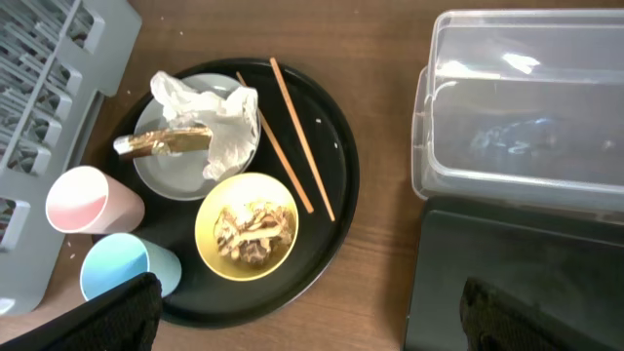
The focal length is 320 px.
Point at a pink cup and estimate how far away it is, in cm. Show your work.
Pixel: (109, 214)
Edges: (95, 168), (95, 233)
Span in the image = 233 - 168 = 65 px
Real span ≈ 7.4 cm
Distance = focal length · real span / span in the image = 320 · 7.4 / 65 = 36.4 cm
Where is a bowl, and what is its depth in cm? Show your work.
Pixel: (248, 188)
Edges: (247, 173), (247, 280)
Span in the image = 280 - 173 = 107 px
Real span ≈ 11.9 cm
Distance = focal length · real span / span in the image = 320 · 11.9 / 107 = 35.6 cm
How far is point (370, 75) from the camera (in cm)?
44.7
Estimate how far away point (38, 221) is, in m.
0.402
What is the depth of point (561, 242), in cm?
34.1
